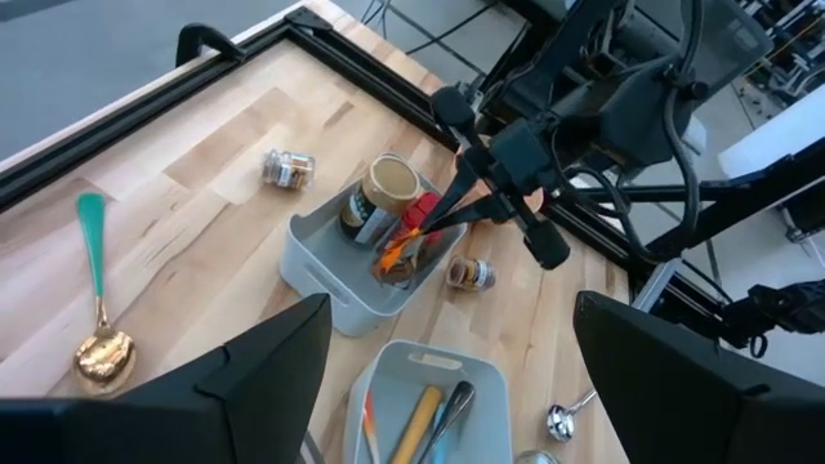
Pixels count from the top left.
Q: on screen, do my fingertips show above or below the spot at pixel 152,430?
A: above
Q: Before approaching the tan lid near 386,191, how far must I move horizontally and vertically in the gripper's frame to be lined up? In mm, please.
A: left 42 millimetres; down 48 millimetres
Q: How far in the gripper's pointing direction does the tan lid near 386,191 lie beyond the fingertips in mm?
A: approximately 321 millimetres
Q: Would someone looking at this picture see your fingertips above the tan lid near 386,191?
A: no
